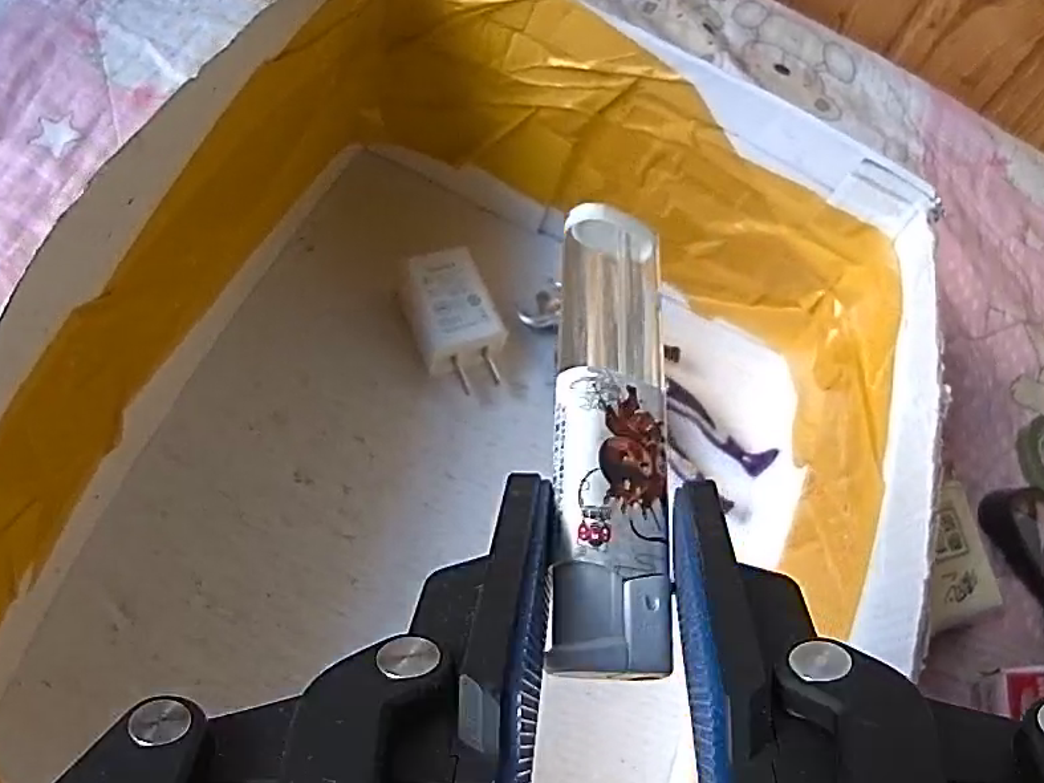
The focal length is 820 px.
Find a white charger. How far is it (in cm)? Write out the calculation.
Position in the image: (443, 293)
Opposite edges: (415, 336), (494, 305)
Apparent size = sqrt((494 - 415)**2 + (336 - 305)**2) = 85 px
True size ~ 3.2 cm
Distance from the camera = focal length * true size / apparent size = 820 * 3.2 / 85 = 30.9 cm
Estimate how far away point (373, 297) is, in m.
0.318
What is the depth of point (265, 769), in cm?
6.7
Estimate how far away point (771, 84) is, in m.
0.490
